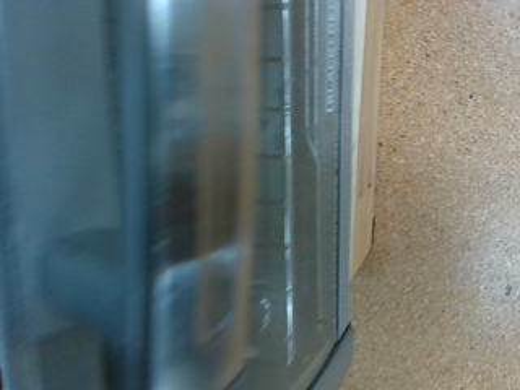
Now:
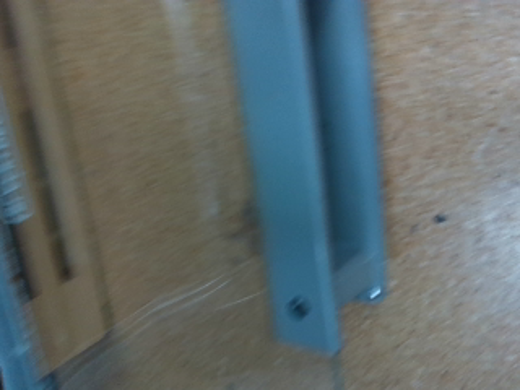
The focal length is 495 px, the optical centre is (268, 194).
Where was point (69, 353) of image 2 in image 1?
[364, 254]
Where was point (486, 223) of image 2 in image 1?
out of view
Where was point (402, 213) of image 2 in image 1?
out of view
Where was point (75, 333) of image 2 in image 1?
[367, 237]
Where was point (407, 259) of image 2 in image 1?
out of view
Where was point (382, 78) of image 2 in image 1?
out of view
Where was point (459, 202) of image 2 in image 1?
out of view
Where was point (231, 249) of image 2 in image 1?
out of view
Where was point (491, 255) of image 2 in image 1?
out of view
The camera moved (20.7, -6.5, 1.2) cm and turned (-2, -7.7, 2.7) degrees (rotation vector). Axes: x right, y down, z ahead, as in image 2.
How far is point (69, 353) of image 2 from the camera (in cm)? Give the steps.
Match in image 1: (364, 254)
Lens distortion: small
Without the rotation = (364, 254) rotated by (2, 7.7, -2.7) degrees = (437, 232)
Parallax in x = 437 - 69 = 368 px
Pixels from centre = 437 - 268 = 169 px
Depth = (focal length * move right - pixels from centre * move ahead) / parallax = (495 * 20.7 - 169 * 1.2) / 368 = (10246.5 - 202.8) / 368 = 10043.7 / 368 = 27.3 cm
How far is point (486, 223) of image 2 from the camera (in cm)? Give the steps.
Match in image 1: out of view, so can't triangulate
Estimated depth ≈ 18.2 cm
